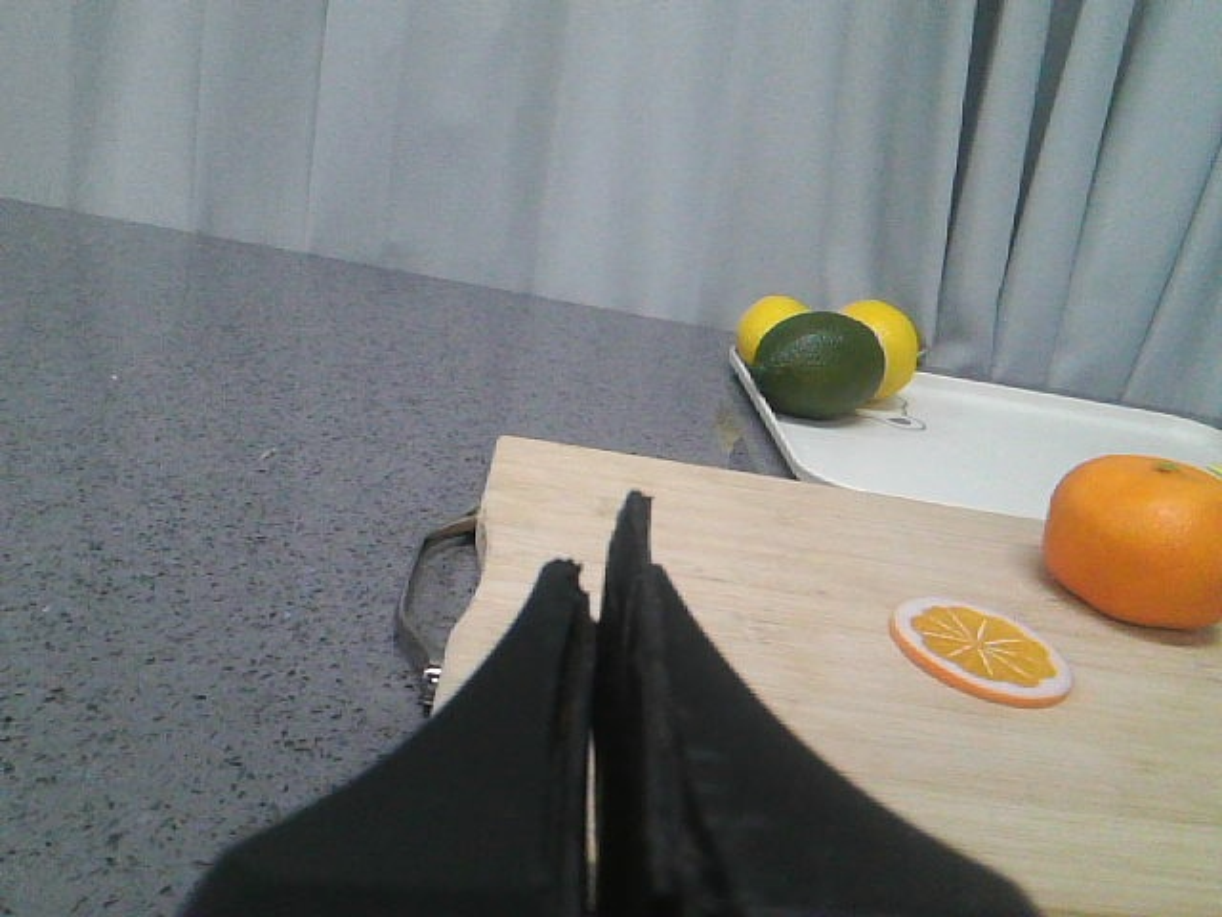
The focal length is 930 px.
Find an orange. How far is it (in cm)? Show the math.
Position in the image: (1135, 520)
Opposite edges: (1132, 455), (1132, 621)
Span in pixels = 621 - 455 = 166 px
Actual span ≈ 6.4 cm
Distance from the camera = focal length * actual span / span in pixels = 930 * 6.4 / 166 = 35.9 cm
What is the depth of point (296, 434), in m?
0.415
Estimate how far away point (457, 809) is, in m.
0.061
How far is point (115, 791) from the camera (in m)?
0.210
